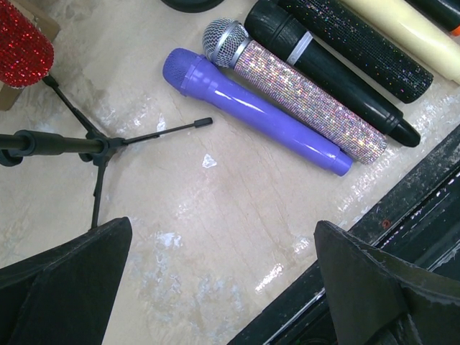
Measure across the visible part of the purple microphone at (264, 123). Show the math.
Physical size: about 23.0 cm
Edges: (167, 58), (342, 176)
Size in pixels = sqrt((342 - 167)^2 + (176 - 58)^2) = 211 px
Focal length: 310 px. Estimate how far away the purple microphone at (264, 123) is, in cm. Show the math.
Depth = focal length * physical size / size in pixels = 310 * 23.0 / 211 = 33.8 cm
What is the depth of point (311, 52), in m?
0.329
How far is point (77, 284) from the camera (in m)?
0.098
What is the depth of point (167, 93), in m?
0.373
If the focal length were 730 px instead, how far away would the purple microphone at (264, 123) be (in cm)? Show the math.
Depth = focal length * physical size / size in pixels = 730 * 23.0 / 211 = 79.6 cm
